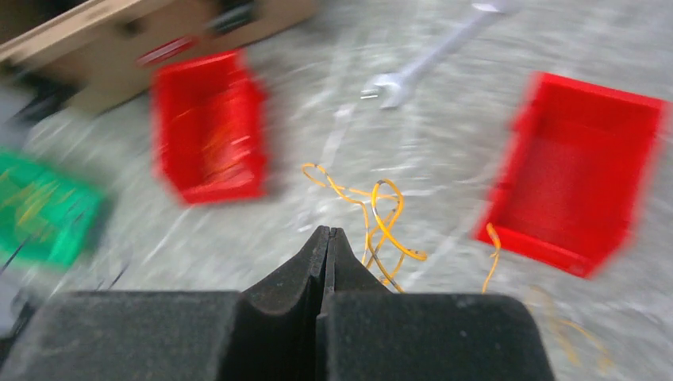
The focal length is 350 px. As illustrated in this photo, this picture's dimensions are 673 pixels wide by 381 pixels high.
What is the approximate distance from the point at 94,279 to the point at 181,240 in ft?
0.520

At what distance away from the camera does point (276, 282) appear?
8.5 cm

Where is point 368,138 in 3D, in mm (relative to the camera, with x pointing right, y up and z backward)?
(34, 66, -451)

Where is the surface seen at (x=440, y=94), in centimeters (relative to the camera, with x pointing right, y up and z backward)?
(12.5, 12.0, -43.9)

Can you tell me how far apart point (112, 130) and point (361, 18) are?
0.423 metres

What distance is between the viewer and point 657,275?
36.4 cm

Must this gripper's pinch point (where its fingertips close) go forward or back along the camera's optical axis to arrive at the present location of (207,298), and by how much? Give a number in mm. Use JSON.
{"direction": "back", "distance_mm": 116}

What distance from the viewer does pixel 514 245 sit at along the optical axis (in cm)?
36.4

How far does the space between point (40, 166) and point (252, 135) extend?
33.5cm

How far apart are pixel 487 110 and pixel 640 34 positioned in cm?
19.0

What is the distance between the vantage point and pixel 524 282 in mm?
390

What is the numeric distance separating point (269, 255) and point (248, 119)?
178 mm

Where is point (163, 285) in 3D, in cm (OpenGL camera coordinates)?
(-25.5, -13.7, -48.6)

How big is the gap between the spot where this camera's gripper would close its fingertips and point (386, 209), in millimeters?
291

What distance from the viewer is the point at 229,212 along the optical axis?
47.9cm

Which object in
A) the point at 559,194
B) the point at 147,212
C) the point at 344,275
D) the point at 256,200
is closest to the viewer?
the point at 344,275

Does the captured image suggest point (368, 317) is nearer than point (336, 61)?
Yes

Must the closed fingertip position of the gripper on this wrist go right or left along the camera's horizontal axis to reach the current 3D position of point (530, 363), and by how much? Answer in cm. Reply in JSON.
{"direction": "right", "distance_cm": 2.2}

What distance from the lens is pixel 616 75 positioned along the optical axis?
39.8cm

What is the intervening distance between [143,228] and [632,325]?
2.054ft

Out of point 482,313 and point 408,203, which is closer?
point 482,313

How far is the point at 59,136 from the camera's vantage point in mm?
564

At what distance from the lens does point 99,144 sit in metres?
0.543

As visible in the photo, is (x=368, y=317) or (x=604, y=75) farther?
(x=604, y=75)

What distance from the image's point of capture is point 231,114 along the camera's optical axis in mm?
495

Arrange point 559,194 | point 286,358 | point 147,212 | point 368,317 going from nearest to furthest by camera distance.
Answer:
point 368,317
point 286,358
point 559,194
point 147,212

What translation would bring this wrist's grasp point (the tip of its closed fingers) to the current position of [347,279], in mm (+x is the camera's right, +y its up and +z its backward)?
(7, -4, 63)
